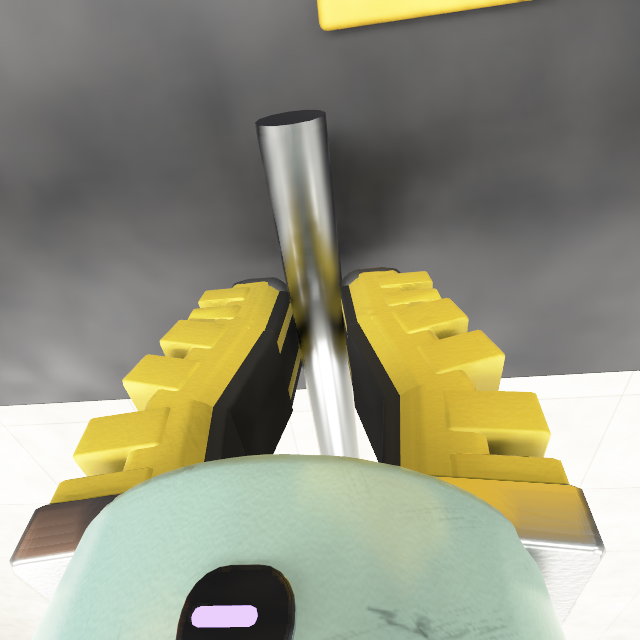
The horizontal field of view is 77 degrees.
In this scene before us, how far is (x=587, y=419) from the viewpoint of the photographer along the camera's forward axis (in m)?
1.51

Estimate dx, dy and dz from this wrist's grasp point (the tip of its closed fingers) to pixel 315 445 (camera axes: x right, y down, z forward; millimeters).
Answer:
(-18, 513, 1551)

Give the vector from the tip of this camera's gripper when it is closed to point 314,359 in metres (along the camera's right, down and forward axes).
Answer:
(-0.002, 0.007, 0.006)

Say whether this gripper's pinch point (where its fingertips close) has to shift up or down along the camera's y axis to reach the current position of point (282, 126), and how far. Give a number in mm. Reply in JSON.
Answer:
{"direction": "up", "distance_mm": 46}

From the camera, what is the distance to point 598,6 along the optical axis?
9.8 centimetres

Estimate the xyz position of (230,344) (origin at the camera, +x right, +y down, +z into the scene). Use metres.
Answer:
(-0.021, 0.006, 0.093)

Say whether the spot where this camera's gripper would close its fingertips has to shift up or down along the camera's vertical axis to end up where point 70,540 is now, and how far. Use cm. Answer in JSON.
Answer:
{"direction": "down", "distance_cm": 2.6}

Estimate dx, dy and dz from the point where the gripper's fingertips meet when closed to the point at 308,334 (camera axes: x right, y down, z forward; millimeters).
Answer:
(-3, -1, 0)

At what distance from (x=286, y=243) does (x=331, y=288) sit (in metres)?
0.02

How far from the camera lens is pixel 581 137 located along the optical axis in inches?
4.53

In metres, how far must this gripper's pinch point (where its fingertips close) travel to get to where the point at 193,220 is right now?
0.06

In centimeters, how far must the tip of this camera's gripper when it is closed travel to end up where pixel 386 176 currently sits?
5.4

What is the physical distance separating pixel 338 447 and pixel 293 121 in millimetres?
110

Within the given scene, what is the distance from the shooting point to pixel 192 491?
44mm

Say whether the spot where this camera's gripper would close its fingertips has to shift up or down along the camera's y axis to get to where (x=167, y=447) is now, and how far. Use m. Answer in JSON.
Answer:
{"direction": "down", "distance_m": 0.017}

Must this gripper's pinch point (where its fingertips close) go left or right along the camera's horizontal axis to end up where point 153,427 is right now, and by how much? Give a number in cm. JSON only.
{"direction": "left", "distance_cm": 3.0}

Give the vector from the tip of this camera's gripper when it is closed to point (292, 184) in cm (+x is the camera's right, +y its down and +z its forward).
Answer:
(-0.6, -3.6, -2.7)

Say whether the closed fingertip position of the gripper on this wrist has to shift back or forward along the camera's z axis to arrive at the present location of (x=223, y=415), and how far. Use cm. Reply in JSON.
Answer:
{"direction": "back", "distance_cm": 4.0}

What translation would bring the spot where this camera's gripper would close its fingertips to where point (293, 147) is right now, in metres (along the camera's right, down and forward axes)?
(-0.006, -0.042, -0.031)

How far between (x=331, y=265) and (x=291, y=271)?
0.035 ft
